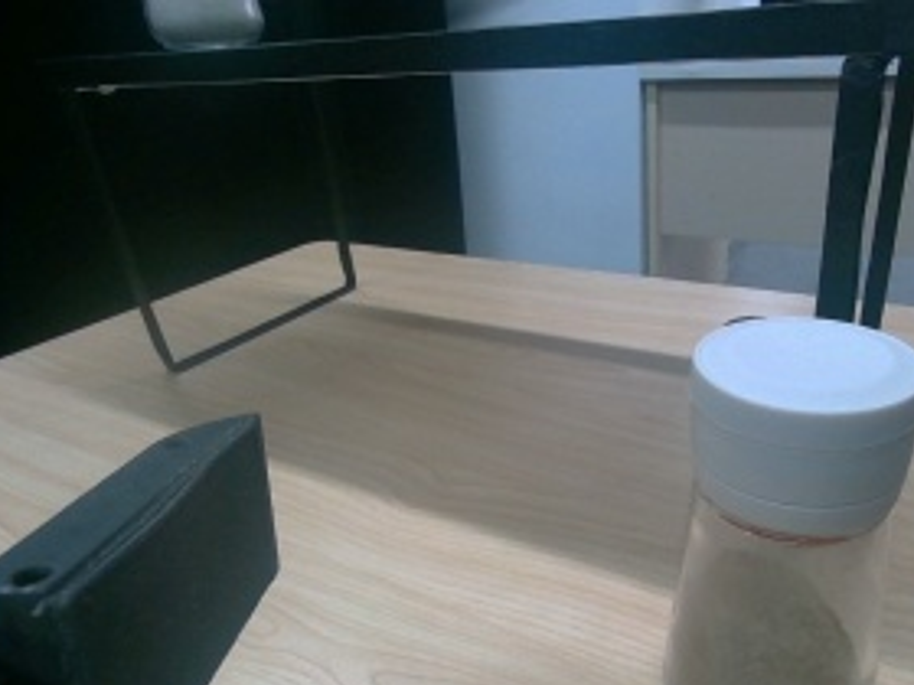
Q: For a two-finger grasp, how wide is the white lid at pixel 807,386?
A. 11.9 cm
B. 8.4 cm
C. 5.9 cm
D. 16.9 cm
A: C
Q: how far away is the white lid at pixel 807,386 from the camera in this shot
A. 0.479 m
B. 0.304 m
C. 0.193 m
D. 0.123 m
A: C
